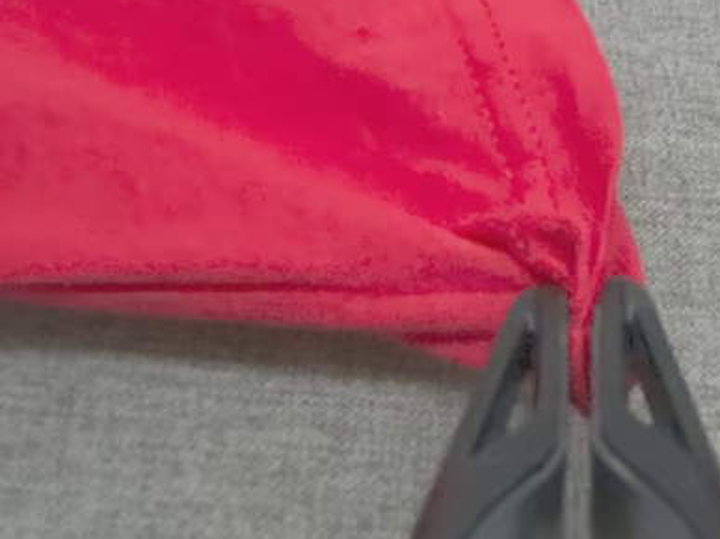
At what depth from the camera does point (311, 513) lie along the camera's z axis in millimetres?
109

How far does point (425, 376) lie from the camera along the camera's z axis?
4.57 inches

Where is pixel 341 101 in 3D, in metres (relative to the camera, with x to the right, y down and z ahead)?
(-0.002, -0.023, 0.127)

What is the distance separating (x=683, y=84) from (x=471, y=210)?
47 millimetres

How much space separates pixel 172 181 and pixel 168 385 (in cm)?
2.6

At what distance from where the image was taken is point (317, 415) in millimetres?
115

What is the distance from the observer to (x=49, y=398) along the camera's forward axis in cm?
12.0

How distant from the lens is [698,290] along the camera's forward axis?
11.8cm

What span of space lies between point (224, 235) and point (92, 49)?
3.8cm

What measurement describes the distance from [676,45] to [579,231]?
51 millimetres

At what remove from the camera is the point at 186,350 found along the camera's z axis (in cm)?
12.1

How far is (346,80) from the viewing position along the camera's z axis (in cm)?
12.6

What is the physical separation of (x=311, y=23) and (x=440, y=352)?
1.92 inches

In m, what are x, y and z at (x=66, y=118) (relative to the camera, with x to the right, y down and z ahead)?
(-0.038, -0.020, 0.130)

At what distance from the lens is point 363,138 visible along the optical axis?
0.412ft

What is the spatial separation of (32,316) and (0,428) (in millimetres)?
14

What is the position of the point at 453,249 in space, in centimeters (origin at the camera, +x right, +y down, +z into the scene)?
(1.1, -0.2, 11.5)

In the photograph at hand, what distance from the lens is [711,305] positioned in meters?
0.116
